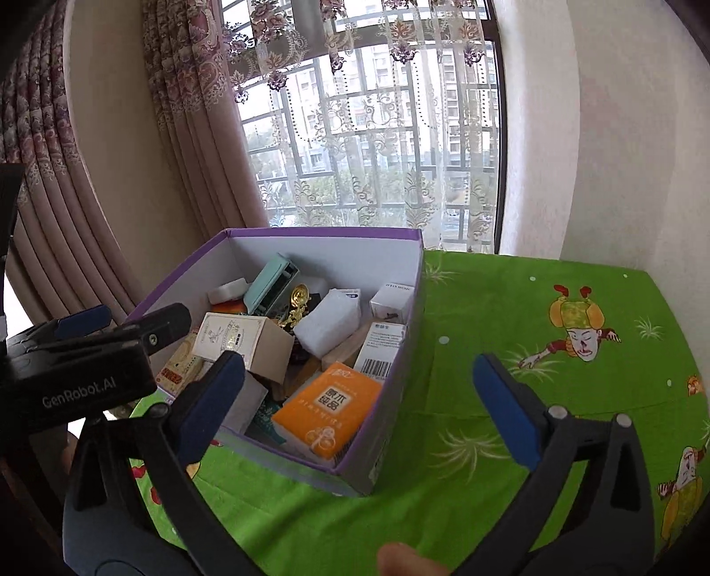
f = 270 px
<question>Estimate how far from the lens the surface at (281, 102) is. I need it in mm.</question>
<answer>667</answer>
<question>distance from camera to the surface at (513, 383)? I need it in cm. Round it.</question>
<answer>8</answer>
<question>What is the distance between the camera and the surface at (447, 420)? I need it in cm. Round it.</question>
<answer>22</answer>
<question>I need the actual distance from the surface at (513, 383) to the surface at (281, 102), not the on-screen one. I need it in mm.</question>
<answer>856</answer>
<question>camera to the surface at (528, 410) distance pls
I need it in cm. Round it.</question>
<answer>7</answer>
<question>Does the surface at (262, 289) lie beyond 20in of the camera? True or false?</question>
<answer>False</answer>
